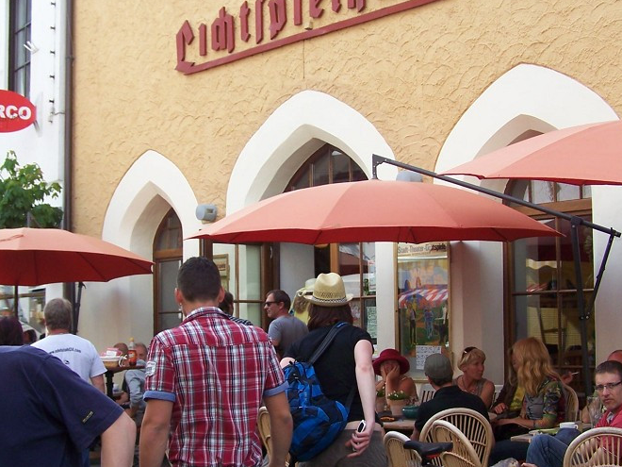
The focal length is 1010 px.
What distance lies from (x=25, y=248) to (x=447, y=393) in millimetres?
3997

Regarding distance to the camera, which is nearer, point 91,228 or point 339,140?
point 339,140

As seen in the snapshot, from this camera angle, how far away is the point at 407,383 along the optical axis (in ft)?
26.5

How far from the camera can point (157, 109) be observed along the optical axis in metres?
11.5

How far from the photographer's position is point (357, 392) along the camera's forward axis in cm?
481

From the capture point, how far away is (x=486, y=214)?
22.4ft

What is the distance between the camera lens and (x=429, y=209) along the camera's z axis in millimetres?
6522

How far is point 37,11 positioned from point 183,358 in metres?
10.6

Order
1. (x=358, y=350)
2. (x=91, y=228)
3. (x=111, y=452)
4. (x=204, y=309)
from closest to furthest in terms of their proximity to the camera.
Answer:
(x=111, y=452) → (x=204, y=309) → (x=358, y=350) → (x=91, y=228)

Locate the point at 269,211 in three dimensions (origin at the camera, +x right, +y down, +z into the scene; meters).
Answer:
(-0.28, -0.15, 6.83)

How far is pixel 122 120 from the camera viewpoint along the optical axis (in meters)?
12.0

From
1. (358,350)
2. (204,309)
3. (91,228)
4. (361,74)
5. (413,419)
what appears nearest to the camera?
(204,309)

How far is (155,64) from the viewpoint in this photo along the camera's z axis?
11563mm

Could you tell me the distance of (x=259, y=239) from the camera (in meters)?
7.79

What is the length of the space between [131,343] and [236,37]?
3669 millimetres

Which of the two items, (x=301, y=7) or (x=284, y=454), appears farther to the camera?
(x=301, y=7)

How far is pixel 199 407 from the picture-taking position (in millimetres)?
3903

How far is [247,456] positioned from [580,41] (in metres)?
4.80

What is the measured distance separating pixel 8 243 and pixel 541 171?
196 inches

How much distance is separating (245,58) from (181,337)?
6.76 m

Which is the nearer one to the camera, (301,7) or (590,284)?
(590,284)

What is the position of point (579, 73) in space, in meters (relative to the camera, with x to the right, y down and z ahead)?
(1.96, -1.17, 7.49)

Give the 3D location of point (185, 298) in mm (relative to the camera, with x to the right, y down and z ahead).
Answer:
(-514, 266, 4122)
